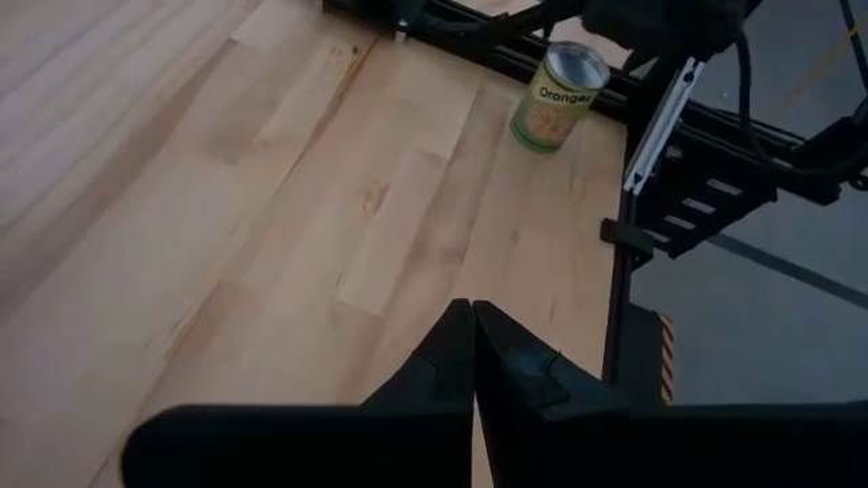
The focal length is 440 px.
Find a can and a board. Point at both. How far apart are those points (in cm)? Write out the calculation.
Can: pixel (571, 76), depth ≈ 43.2 cm
Board: pixel (273, 183), depth ≈ 41.2 cm
Gap in the image plane ≈ 30.7 cm
Depth gap = 43.2 - 41.2 = 2.0 cm
Total distance = √(gap in the image plane² + depth gap²) = √(30.7² + 2.0²) = 30.8 cm
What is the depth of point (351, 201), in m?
0.42
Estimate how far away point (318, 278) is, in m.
0.38
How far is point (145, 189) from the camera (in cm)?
38.1
